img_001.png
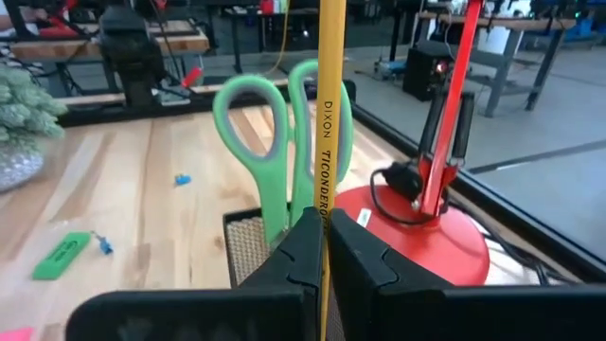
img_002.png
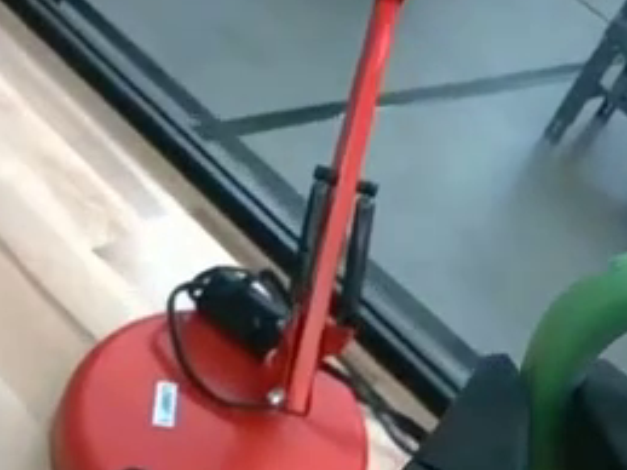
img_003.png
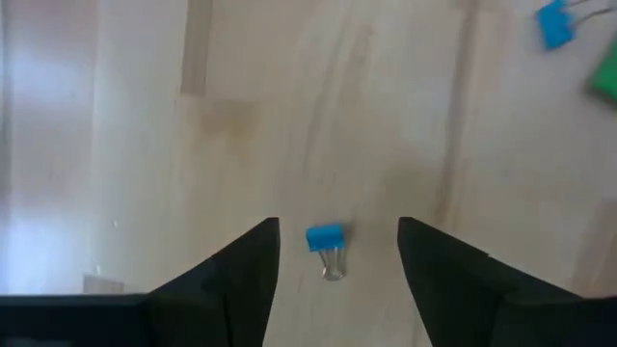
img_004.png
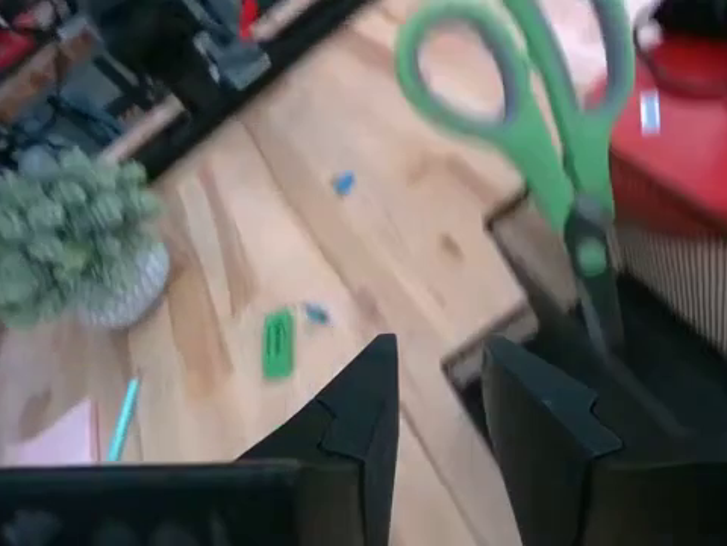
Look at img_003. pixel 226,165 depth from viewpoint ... 0.14 m
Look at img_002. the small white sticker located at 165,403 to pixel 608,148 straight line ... 3.19 m
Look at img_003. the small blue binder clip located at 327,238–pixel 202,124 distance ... 0.07 m
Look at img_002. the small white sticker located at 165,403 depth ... 0.39 m
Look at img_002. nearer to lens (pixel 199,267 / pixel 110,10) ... pixel 199,267
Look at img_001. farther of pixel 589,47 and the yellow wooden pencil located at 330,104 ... pixel 589,47
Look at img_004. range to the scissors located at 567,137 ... 0.17 m
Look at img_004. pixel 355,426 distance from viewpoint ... 0.07 m
